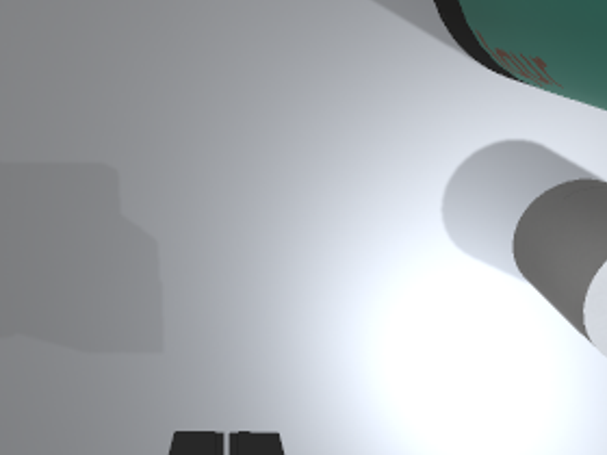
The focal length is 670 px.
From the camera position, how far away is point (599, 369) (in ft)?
0.515

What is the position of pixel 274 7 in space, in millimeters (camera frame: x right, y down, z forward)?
(-6, -40, 124)

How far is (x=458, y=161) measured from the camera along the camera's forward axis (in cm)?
13.7

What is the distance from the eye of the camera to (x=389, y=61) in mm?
129

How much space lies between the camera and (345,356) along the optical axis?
0.150 meters

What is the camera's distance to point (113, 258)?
0.448 ft

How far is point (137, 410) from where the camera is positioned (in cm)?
14.9

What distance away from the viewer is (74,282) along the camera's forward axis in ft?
0.451

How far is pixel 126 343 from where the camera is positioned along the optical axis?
0.143 m

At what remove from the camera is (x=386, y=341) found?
0.149 meters
